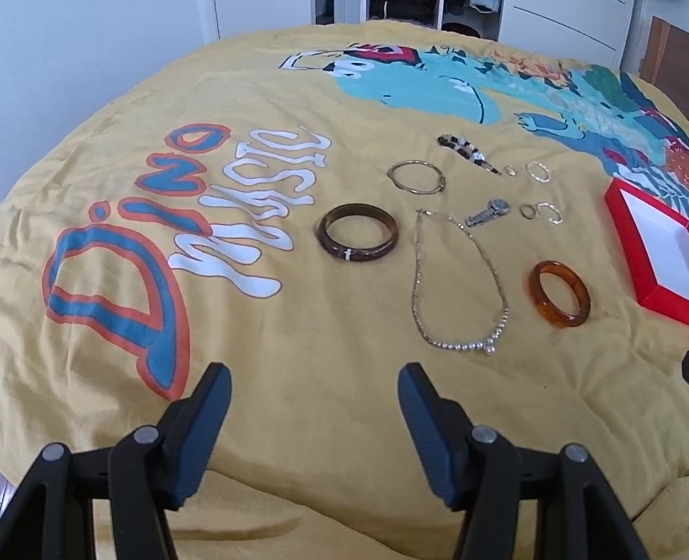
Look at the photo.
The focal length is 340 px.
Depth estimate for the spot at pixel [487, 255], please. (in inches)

12.1 inches

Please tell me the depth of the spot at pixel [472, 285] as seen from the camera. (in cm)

28.0 centimetres

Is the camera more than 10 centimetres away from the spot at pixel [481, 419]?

yes

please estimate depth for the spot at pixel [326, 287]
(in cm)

26.7 centimetres

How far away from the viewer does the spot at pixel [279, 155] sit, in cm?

38.8 centimetres

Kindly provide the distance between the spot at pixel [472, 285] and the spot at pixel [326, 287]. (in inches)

5.0 inches

